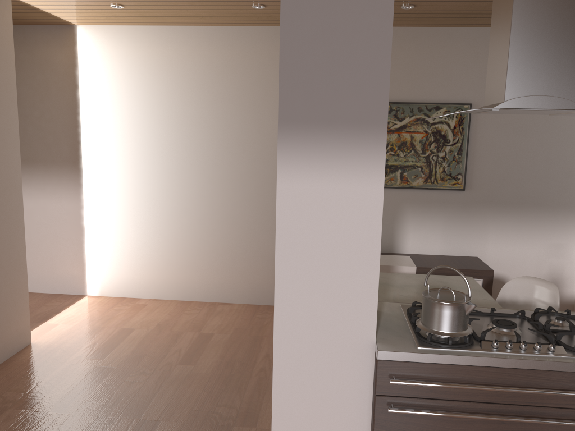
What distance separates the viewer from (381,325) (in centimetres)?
211

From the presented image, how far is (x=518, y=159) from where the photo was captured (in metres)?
4.60

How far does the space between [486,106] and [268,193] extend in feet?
9.95

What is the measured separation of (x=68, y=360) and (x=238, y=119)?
2547mm

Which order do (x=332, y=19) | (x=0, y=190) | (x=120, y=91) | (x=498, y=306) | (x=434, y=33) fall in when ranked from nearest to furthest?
(x=332, y=19), (x=498, y=306), (x=0, y=190), (x=434, y=33), (x=120, y=91)

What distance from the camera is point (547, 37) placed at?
1.78 meters

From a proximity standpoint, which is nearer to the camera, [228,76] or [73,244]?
[228,76]

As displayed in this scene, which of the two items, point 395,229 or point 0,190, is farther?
point 395,229

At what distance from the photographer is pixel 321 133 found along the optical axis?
1.83 meters

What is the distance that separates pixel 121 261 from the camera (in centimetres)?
511

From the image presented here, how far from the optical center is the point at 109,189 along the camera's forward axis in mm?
5006

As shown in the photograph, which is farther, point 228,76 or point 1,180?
point 228,76

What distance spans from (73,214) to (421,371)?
424cm

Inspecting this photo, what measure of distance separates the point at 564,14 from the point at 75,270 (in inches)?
190

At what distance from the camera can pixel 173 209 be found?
4976 millimetres

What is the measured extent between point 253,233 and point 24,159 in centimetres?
245

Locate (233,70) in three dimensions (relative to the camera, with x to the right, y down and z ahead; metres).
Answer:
(-0.51, -1.37, 4.72)

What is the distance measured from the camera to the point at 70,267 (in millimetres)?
5176

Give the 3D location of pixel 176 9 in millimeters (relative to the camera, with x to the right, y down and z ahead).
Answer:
(-919, -1696, 4104)

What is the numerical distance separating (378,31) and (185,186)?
3.46m

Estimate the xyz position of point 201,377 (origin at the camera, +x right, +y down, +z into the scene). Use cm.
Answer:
(-60, 114, 350)

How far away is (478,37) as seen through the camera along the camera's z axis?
447 cm

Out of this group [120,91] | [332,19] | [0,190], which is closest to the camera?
[332,19]
